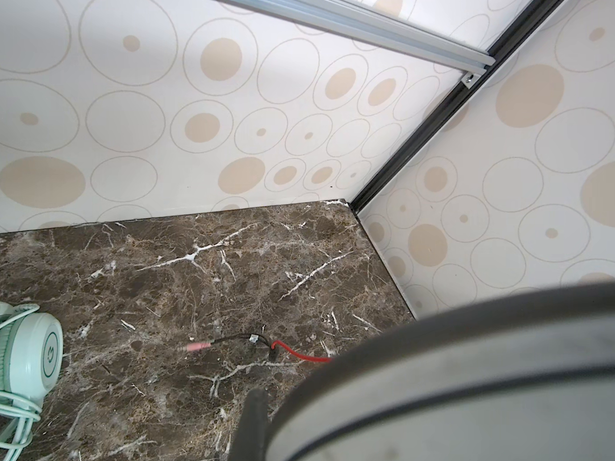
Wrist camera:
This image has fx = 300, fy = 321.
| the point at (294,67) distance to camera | 465 mm. |
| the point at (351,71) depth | 527 mm. |
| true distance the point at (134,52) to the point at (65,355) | 396 mm. |
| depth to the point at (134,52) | 338 mm. |
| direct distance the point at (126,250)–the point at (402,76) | 599 mm. |
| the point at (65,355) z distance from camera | 392 mm. |
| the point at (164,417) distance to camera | 417 mm. |
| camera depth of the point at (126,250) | 512 mm. |
